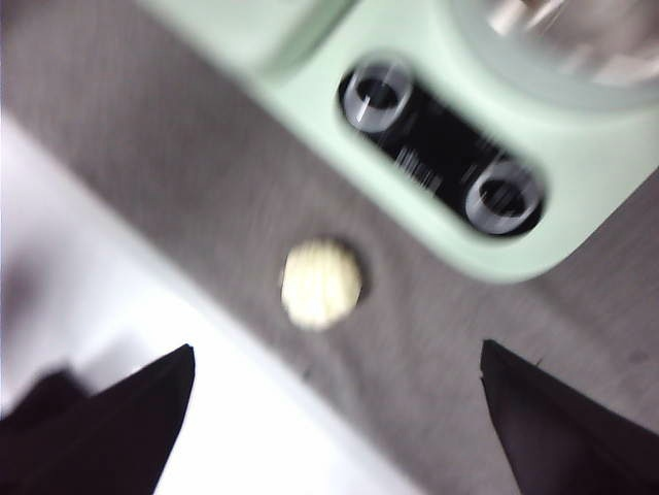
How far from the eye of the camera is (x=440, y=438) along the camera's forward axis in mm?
326

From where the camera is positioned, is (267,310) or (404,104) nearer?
(404,104)

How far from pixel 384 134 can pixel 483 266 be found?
0.091 metres

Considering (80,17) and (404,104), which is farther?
(80,17)

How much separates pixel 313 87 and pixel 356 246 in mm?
112

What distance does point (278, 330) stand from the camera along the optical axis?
340 mm

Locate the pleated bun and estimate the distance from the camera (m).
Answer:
(320,284), 0.300 m

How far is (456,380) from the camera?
32.0 cm

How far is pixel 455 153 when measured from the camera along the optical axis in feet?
0.828

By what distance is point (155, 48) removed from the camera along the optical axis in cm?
33.7

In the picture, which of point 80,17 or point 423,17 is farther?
point 80,17

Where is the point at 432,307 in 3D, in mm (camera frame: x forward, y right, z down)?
(319, 65, 42)

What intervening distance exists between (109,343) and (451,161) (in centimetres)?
29.1

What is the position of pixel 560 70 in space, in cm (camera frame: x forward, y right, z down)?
(18.3, 8.7, -6.9)

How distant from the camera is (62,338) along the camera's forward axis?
14.61 inches

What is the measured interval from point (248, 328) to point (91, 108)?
0.663ft

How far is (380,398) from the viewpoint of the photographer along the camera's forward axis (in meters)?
0.331

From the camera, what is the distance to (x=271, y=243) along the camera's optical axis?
0.335 metres
